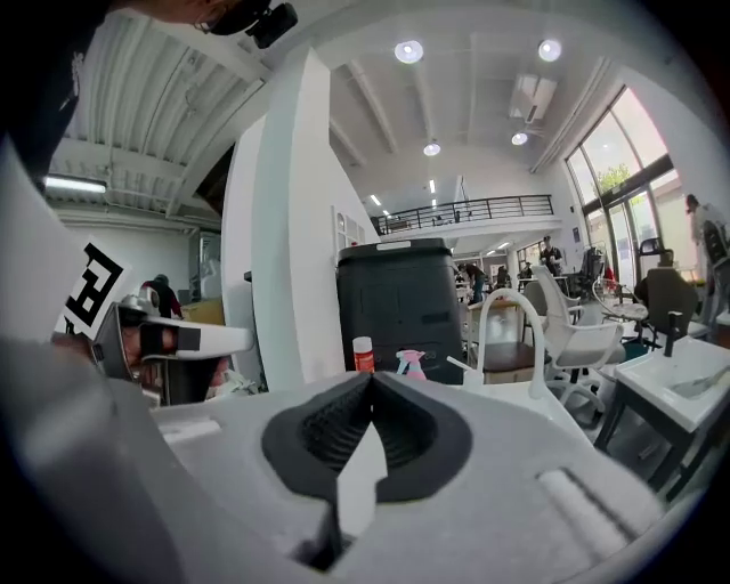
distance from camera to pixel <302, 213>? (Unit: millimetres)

Approximately 523mm

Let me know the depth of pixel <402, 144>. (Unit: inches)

Approximately 171.1in

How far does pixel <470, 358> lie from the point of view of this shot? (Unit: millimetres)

Approximately 891mm

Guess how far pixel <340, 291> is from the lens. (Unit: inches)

Approximately 29.3in

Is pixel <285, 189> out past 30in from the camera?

No

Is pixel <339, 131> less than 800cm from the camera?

Yes

